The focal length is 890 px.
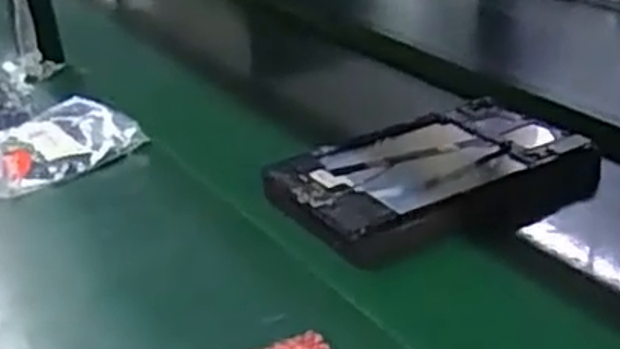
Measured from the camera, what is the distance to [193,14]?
1.555 metres

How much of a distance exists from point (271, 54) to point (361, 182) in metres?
0.863

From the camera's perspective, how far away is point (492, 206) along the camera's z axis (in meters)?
0.655

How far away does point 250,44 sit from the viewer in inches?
60.25

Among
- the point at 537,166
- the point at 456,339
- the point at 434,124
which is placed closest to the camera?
the point at 456,339

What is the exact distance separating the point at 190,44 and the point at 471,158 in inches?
36.75

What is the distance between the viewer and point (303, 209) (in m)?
0.674

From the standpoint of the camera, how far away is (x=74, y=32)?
1.654m

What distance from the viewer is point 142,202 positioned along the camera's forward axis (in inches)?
30.11

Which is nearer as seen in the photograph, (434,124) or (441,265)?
(441,265)

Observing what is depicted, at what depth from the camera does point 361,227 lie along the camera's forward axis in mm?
622

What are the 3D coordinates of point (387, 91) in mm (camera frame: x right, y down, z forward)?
(90, -96, 1026)

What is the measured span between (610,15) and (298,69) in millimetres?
552

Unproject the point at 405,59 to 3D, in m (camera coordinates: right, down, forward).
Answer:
(0.109, -0.131, 1.008)

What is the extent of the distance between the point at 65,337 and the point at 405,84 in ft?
1.594

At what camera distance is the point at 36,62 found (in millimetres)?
1023

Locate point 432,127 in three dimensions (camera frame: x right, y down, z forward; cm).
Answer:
(10.8, -4.2, 77.6)

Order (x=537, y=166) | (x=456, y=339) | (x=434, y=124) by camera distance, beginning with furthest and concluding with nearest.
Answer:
(x=434, y=124) > (x=537, y=166) > (x=456, y=339)

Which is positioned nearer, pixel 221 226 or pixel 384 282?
pixel 384 282

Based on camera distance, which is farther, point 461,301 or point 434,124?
point 434,124

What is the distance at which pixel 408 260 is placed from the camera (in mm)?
631

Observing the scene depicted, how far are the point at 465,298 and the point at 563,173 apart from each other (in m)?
0.151

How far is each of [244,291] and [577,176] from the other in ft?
0.907
